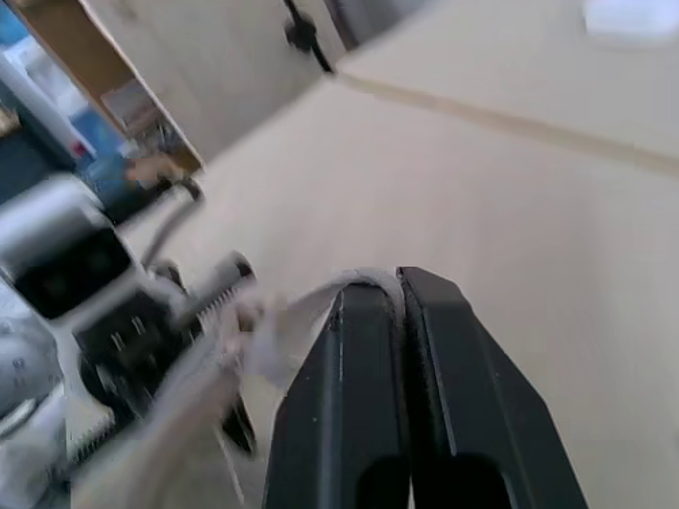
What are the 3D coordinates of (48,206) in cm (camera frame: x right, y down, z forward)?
(-11.6, -1.9, 21.8)

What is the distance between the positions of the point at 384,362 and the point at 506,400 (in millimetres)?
15

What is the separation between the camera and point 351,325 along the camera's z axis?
0.239 ft

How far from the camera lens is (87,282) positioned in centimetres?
23.5

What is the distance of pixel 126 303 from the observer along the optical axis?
0.807 ft

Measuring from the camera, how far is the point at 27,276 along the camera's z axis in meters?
0.216

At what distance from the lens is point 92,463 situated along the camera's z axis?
237 mm

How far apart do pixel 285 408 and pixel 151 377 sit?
19.1 cm

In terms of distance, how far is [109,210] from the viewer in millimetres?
243

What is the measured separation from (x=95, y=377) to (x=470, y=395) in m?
0.215

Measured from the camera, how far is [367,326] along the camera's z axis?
0.073 metres

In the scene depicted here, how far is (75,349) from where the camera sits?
243 mm

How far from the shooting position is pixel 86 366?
23.9 centimetres

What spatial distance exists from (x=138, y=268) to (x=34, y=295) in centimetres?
4.5

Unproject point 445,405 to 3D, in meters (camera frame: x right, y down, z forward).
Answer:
(0.012, 0.017, 0.062)

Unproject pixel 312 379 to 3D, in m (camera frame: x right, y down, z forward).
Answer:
(-0.003, 0.015, 0.067)
